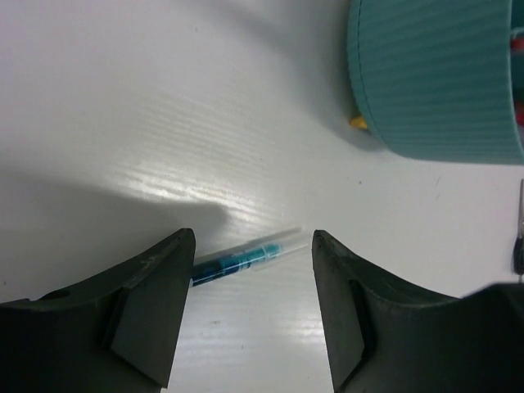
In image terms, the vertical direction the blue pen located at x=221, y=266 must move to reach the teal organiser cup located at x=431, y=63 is up.
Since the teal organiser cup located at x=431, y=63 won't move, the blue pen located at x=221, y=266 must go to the right in the image to meet it.
